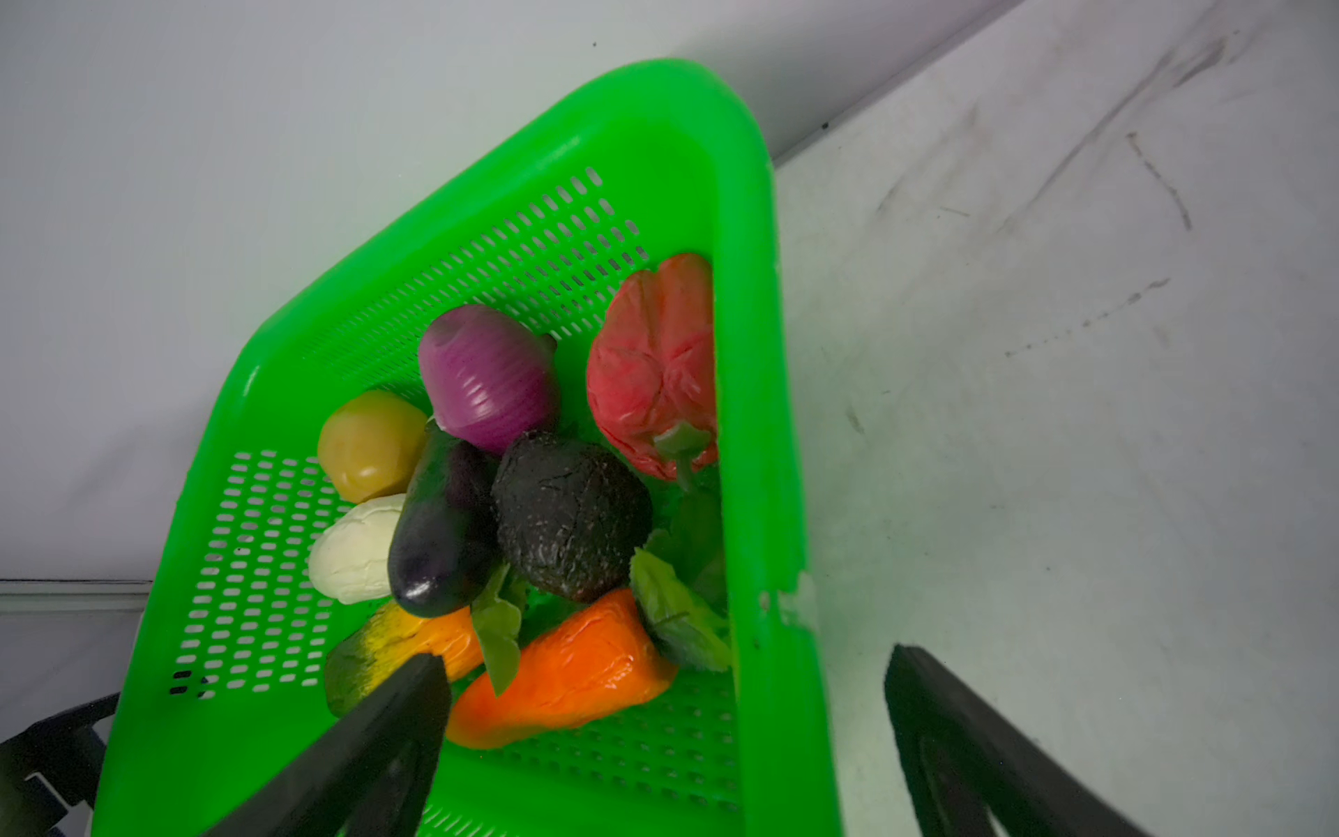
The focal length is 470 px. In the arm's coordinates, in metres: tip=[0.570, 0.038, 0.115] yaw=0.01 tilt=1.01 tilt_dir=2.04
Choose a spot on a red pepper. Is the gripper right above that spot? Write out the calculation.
Red pepper: pixel (653, 350)
Going straight down, the gripper lands at: (808, 649)
Error right in the image ≈ -0.022 m
Error up in the image ≈ 0.090 m
Image right, in the arm's axes = (cos(yaw), sin(yaw)) = (cos(0.01), sin(0.01)) = (1.000, 0.010)
Image up, in the arm's axes = (-sin(yaw), cos(yaw)) = (-0.010, 1.000)
Move = error right * image right + error up * image up = -0.022 * (1.000, 0.010) + 0.090 * (-0.010, 1.000) = (-0.023, 0.090) m
Target = tip + move = (0.570, 0.038) + (-0.023, 0.090) = (0.547, 0.128) m
Distance to move = sqrt((-0.023)^2 + 0.090^2) = 0.093 m
Lined up (within 0.02 m)? 0.093 >= 0.02, so no
